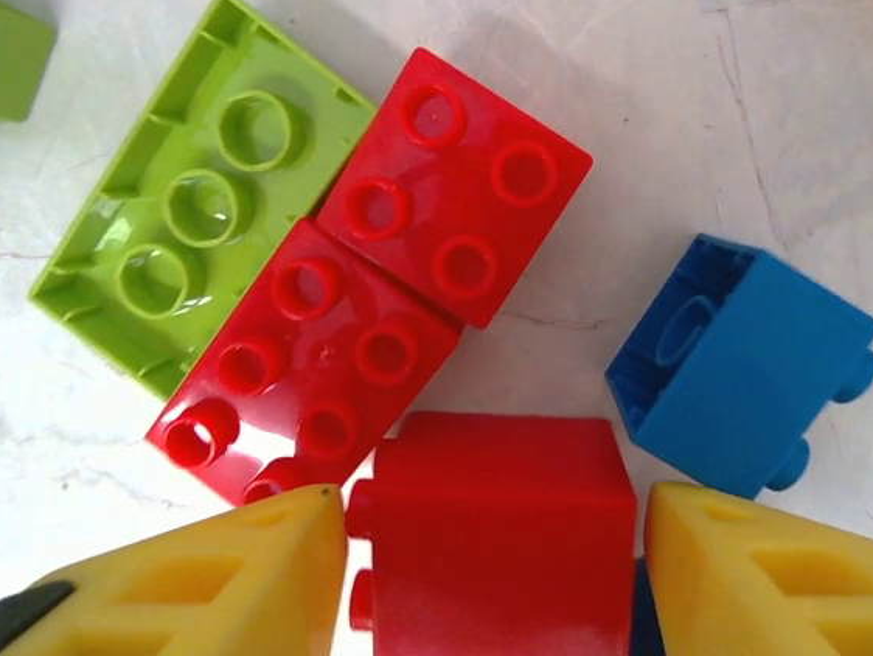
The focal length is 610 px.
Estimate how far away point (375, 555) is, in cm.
8.8
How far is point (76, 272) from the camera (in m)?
0.108
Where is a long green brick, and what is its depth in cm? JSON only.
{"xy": [190, 205], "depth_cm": 10.4}
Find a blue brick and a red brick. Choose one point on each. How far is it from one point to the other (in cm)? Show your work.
Blue brick: pixel (741, 376), depth: about 8.1 cm
Red brick: pixel (500, 563), depth: about 8.6 cm
Difference in the image plane: about 4.2 cm
Depth difference = 8.6 - 8.1 = 0.5 cm
Distance = sqrt(difference in the image plane^2 + depth difference^2) = sqrt(4.2^2 + 0.5^2) = 4.2 cm
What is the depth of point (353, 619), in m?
0.094
